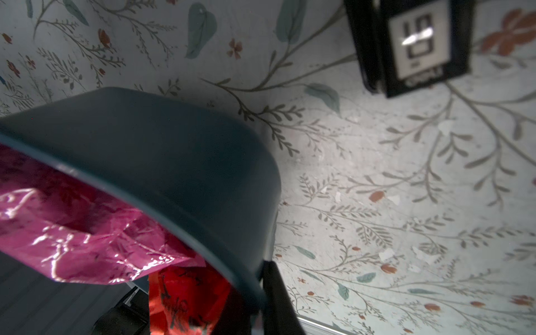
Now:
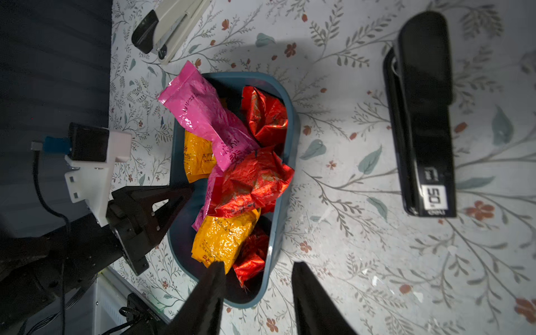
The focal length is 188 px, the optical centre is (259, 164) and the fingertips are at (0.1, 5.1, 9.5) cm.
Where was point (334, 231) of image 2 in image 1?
[274, 154]
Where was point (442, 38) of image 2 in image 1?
out of view
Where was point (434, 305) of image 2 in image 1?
[414, 204]
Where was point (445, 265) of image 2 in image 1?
[432, 153]
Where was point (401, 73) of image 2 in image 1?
out of view
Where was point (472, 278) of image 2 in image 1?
[473, 159]
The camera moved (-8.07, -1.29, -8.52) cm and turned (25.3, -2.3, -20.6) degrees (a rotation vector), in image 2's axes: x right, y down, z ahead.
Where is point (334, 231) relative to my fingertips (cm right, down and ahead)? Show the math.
In image 1: (274, 154)
Lens distortion: small
Without the rotation = (274, 154) rotated by (-25.3, 2.3, 20.6) degrees = (270, 247)
Parallax in x = 270 - 334 = -64 px
Pixels from centre = 270 - 259 = 11 px
Depth = (focal length * move right - pixels from centre * move ahead) / parallax = (188 * (-8.07) - 11 * (-8.52)) / (-64) = (-1517.16 - (-93.72)) / (-64) = -1423.44 / (-64) = 22.2 cm
Right of the camera: about 8.8 cm
Down from the camera: about 7.4 cm
Offset = (right, down, depth) - fingertips = (8.8, 7.4, 22.2) - (0.1, 5.1, 9.5) = (8.7, 2.3, 12.7) cm
Between the fingers? no
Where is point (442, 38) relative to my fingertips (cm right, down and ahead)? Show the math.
In image 1: out of view, so can't triangulate
Depth by eye: about 12.9 cm
Right of the camera: about 12.6 cm
Down from the camera: about -8.1 cm
Offset = (right, down, depth) - fingertips = (12.6, -8.1, 12.9) - (0.1, 5.1, 9.5) = (12.5, -13.2, 3.4) cm
Between the fingers? no
